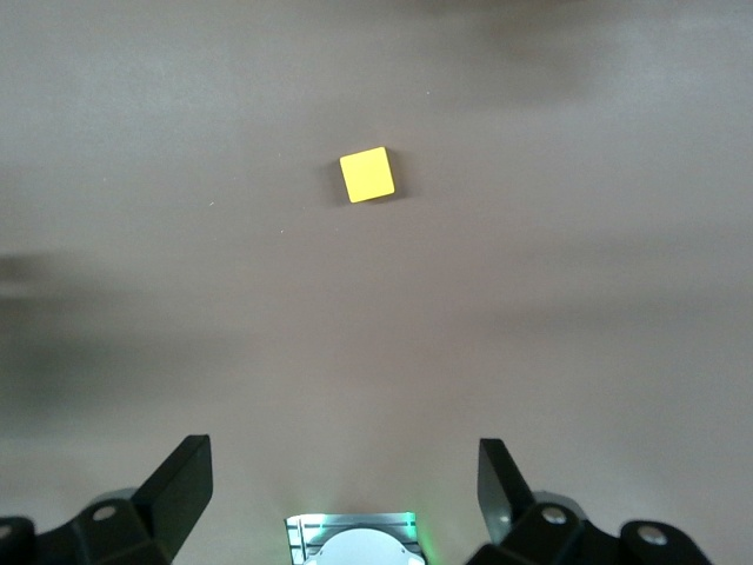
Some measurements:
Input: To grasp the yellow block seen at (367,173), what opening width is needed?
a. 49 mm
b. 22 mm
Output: a. 49 mm
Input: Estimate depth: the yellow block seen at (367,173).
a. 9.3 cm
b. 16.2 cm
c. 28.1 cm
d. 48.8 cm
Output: d. 48.8 cm
